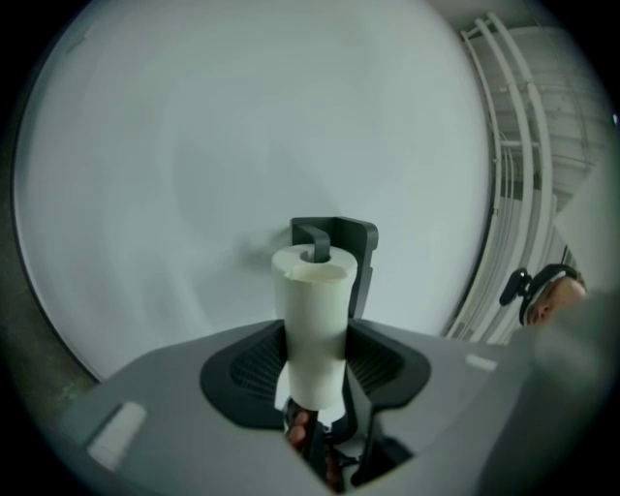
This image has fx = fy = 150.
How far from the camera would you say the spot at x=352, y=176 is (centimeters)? 23.9
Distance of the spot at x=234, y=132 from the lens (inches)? 6.7
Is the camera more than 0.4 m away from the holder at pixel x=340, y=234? No.
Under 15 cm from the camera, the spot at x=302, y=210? No.
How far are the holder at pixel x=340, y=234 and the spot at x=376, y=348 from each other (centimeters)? 19.4
